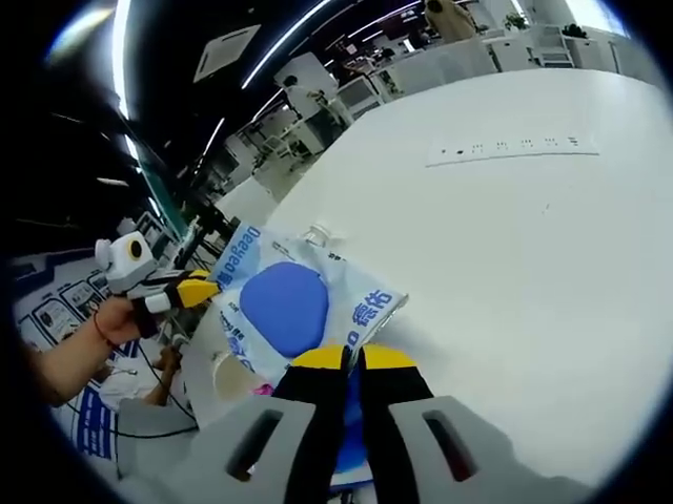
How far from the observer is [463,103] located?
1.389 feet

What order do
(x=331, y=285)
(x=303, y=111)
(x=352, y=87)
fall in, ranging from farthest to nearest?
(x=303, y=111) → (x=352, y=87) → (x=331, y=285)

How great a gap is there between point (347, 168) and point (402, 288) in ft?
1.254

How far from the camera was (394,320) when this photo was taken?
7.64 inches

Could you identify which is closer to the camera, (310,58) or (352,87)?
(352,87)

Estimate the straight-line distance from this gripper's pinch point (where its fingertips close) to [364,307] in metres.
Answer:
0.019

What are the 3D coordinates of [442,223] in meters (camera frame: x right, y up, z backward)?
(0.106, 0.025, -0.236)

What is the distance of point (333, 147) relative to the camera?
0.743 metres

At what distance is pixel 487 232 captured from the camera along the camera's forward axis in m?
0.192

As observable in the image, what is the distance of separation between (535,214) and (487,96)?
44.5 centimetres

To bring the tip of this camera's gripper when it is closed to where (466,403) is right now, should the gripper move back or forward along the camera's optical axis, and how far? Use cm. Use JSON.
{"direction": "back", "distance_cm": 1.8}

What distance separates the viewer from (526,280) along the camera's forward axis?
138 millimetres

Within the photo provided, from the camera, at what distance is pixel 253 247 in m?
0.228

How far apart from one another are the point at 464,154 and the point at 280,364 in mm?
359

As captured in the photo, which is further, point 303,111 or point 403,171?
point 303,111

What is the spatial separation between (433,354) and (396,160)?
0.354 m

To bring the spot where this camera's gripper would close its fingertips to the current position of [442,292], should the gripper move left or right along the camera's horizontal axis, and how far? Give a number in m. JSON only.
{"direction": "right", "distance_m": 0.073}

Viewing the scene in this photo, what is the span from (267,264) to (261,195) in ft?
6.135

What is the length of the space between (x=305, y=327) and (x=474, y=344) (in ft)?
0.423

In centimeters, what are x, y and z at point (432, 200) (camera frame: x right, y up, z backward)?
(10.9, 5.9, -27.0)

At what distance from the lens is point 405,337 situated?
177 mm

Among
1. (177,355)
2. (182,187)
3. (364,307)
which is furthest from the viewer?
(177,355)

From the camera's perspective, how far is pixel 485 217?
8.01 inches

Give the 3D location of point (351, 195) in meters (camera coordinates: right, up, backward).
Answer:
(0.006, 0.091, -0.405)

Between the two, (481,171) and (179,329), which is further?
(179,329)

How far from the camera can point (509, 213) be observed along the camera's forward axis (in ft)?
0.609

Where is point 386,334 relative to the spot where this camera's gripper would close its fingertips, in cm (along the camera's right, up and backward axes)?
(2.3, -2.7, -6.2)
